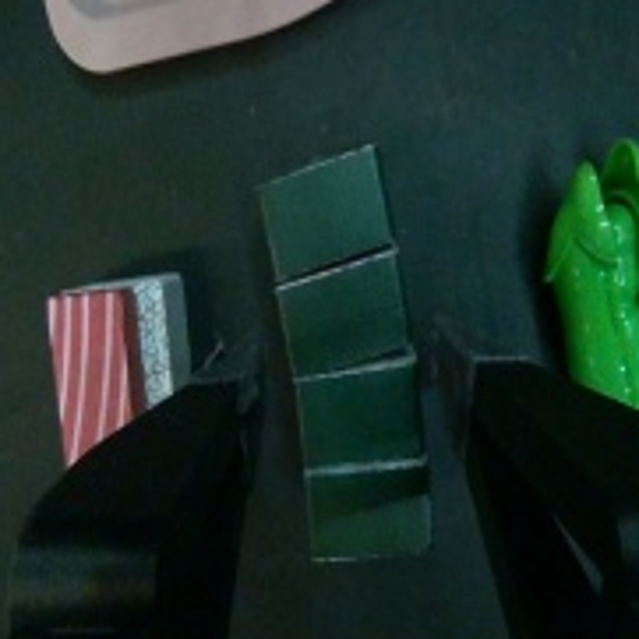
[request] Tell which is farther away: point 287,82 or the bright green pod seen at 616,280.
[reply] point 287,82
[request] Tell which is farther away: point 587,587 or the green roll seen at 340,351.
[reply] green roll seen at 340,351
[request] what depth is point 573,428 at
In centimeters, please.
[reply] 9.1
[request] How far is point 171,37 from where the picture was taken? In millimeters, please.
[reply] 178
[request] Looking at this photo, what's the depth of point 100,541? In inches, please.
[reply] 3.0
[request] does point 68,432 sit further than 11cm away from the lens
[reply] yep
